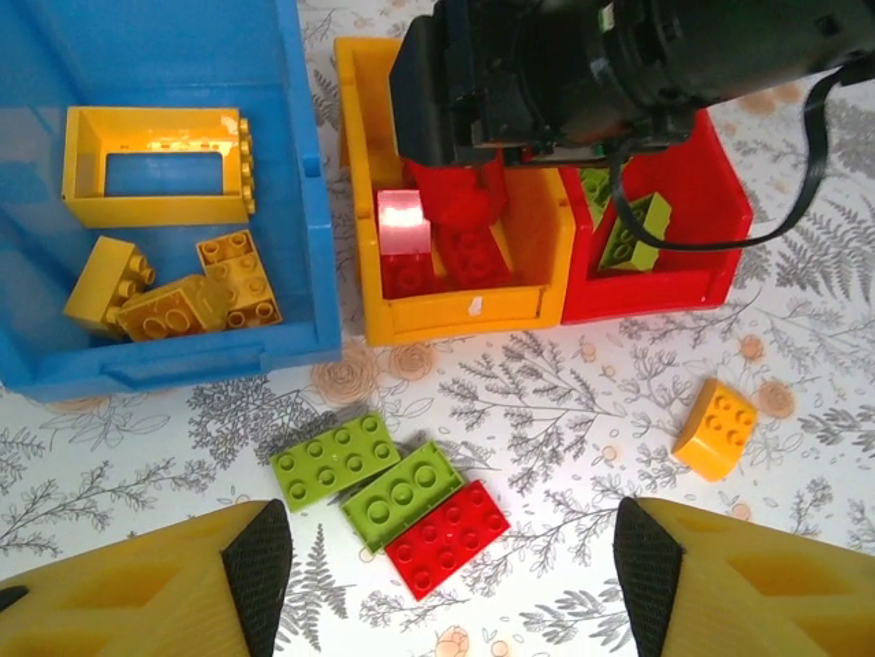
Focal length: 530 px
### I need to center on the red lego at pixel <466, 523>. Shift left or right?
right

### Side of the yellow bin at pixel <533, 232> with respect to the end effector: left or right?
right

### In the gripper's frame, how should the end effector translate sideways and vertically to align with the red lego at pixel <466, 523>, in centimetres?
right: 1.1, down: 14.8

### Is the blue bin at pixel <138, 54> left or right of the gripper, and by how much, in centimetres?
left: 19.7

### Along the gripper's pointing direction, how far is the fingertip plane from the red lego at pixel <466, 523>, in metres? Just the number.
0.144

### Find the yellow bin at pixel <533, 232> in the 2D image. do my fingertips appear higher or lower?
Lower.

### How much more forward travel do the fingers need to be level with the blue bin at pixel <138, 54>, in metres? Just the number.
0.310

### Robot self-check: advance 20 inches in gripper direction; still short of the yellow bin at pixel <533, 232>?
No.

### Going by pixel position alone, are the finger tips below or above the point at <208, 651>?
Above.

